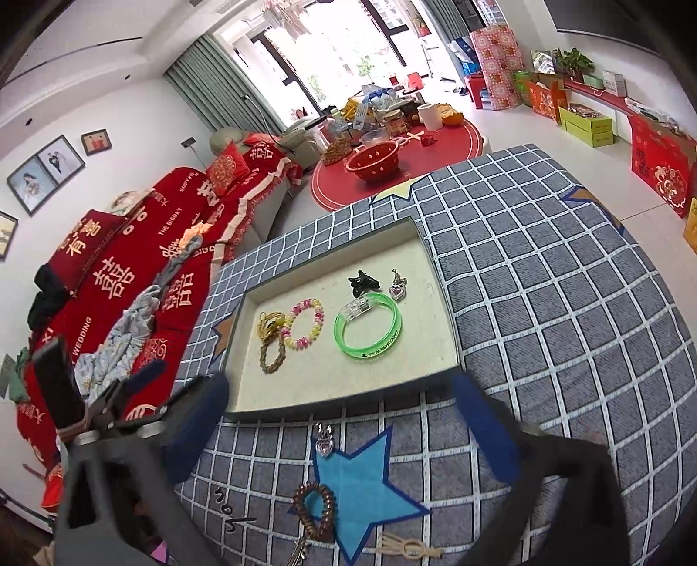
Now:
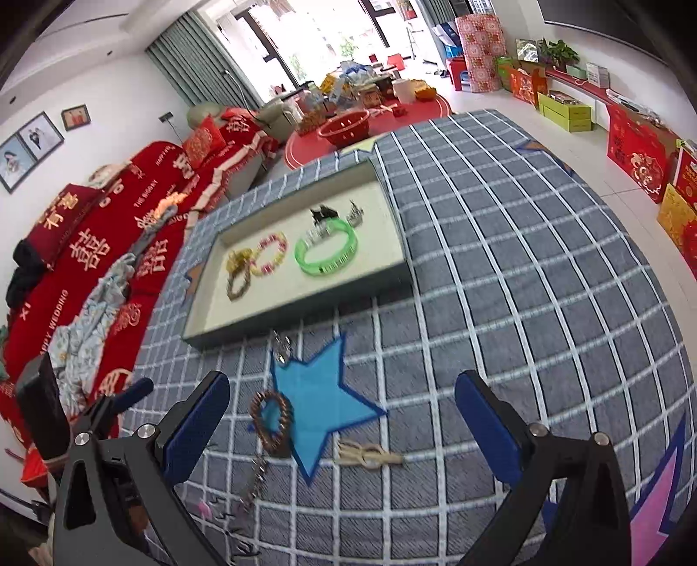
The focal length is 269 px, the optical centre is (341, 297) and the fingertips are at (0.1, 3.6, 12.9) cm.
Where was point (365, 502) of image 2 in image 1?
out of view
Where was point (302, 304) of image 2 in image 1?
[347, 400]
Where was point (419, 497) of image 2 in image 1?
out of view
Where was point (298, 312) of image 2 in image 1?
[340, 402]
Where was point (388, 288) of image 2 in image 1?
[439, 385]
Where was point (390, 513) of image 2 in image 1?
out of view
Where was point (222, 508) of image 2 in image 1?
out of view
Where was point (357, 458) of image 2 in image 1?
[399, 549]
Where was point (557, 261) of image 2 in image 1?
[608, 348]
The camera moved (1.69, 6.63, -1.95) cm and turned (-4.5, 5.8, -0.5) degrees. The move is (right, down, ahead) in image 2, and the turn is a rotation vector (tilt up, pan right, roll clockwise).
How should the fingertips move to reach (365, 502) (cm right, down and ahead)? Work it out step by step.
Match in image 1: out of view, so can't triangulate
Estimated depth ~ 15.3 cm
Right of the camera ~ 1.7 cm
Down from the camera ~ 14.9 cm
From the fingertips = (right, down, depth) - fingertips = (1.7, 14.9, 15.3) - (0.1, 3.6, 12.9) = (1.6, 11.3, 2.4) cm
Between the fingers? no
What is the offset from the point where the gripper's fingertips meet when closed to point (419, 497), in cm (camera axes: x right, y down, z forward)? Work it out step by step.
Match in image 1: out of view, so can't triangulate
Estimated depth ~ 14.1 cm
Right of the camera ~ 5.4 cm
Down from the camera ~ 13.7 cm
From the fingertips = (right, down, depth) - fingertips = (5.4, 13.7, 14.1) - (0.1, 3.6, 12.9) = (5.3, 10.1, 1.2) cm
Between the fingers? no
